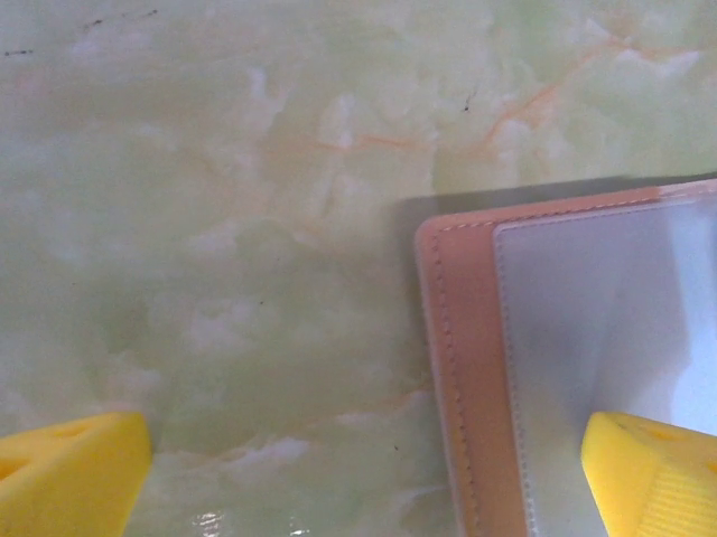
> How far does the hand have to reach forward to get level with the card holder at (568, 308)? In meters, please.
Close to 0.019 m.
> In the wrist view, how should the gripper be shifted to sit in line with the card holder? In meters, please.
The move is 0.049 m to the right and 0.013 m up.
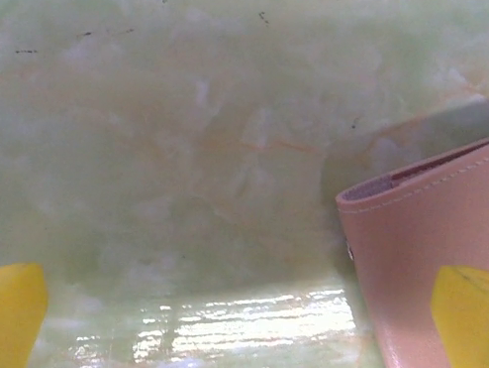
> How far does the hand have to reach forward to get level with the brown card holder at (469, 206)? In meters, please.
Close to 0.018 m.
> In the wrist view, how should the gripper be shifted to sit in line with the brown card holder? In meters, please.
The move is 0.065 m to the right and 0.003 m up.
